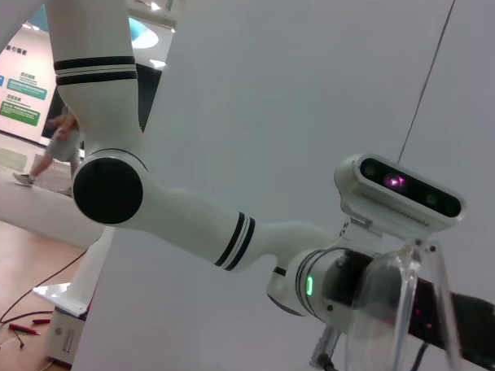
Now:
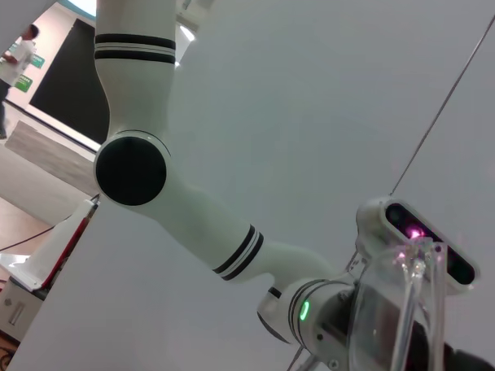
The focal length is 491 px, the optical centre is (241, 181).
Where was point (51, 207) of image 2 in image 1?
[82, 232]
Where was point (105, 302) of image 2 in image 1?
[141, 316]
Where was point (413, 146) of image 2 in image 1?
[414, 100]
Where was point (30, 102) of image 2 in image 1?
[42, 134]
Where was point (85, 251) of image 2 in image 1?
[111, 271]
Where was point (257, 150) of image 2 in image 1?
[258, 137]
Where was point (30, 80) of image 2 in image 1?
[37, 113]
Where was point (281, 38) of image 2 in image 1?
[259, 20]
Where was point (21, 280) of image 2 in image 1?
[66, 307]
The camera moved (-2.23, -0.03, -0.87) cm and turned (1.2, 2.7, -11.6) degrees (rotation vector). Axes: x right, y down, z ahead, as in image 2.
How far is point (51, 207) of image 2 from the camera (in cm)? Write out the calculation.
In image 1: (82, 232)
Lens distortion: small
With the camera's turn undone = (82, 232) rotated by (-1.2, -2.7, 11.6) degrees = (48, 207)
Disparity in x = 48 − 51 = -3 px, too small to triangulate
Estimated depth ≈ 329.8 cm
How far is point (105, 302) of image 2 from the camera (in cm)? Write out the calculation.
In image 1: (141, 316)
Lens distortion: small
With the camera's turn undone = (141, 316) rotated by (-1.2, -2.7, 11.6) degrees = (89, 303)
Disparity in x = 89 − 105 = -16 px
Pixels from centre = 89 − 241 = -152 px
Depth = (focal length × move right − pixels from centre × move ahead) / disparity = (491 × (-2.23) − (-152) × (-0.87)) / (-16) = (-1094.93 − 132.24) / (-16) = -1227.17 / (-16) = 76.7 cm
